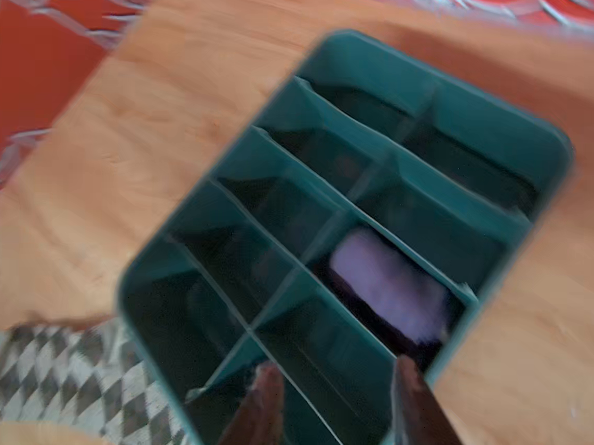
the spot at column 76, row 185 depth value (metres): 0.523
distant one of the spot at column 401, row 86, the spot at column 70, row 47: spot at column 70, row 47
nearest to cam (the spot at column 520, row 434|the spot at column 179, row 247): spot at column 520, row 434
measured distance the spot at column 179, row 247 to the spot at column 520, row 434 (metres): 0.302
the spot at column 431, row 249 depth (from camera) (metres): 0.305
